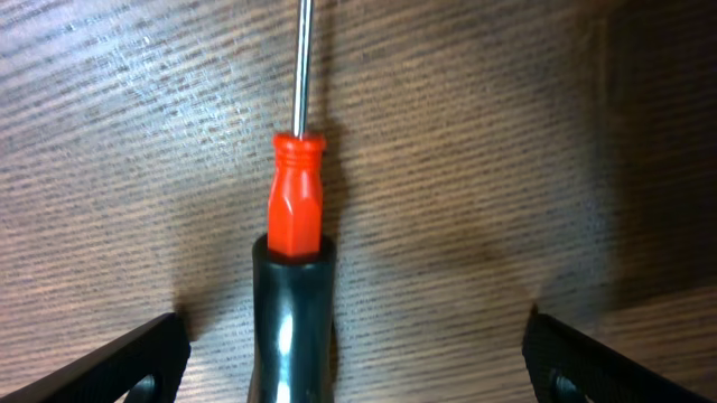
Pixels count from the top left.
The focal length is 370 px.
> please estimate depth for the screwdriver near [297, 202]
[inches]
2.8 inches.
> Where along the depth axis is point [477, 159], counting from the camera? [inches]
3.2 inches.
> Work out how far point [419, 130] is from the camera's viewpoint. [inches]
3.1 inches.
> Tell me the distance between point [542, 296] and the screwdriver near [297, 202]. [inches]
2.7 inches.
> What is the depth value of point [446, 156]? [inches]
3.2 inches.
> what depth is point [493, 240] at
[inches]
3.5 inches.
